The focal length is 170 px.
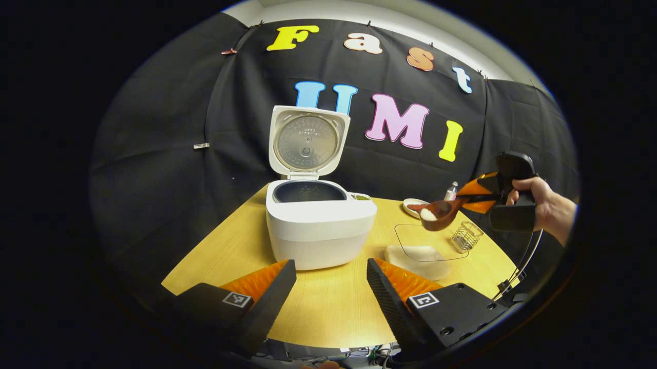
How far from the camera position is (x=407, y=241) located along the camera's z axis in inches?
20.05

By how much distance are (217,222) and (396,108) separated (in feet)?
4.31

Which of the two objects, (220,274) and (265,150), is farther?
(265,150)

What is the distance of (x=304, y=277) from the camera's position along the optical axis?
32.8cm

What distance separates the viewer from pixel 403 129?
2.618 feet

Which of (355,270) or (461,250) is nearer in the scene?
(355,270)

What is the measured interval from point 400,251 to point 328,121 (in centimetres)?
49.7

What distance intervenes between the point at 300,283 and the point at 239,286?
276 millimetres

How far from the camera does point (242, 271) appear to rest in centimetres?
30.0

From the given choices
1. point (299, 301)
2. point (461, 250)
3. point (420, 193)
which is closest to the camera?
point (299, 301)

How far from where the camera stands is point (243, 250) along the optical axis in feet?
1.21

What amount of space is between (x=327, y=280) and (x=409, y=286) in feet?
0.99

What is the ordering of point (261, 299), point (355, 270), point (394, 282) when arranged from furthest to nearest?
point (355, 270), point (394, 282), point (261, 299)

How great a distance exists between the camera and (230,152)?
80.3 centimetres

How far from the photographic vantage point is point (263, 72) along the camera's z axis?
0.66 m

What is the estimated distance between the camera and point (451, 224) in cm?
65.1

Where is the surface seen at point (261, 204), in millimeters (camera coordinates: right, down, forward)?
(-277, 75, 630)

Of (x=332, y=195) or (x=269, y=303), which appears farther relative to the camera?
(x=332, y=195)

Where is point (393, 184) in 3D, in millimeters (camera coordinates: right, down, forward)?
(383, -30, 917)

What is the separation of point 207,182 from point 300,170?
2.136 feet

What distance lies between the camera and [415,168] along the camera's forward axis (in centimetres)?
87.9

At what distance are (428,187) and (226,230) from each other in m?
1.10

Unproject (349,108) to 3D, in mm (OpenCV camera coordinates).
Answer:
(112, -477, 765)
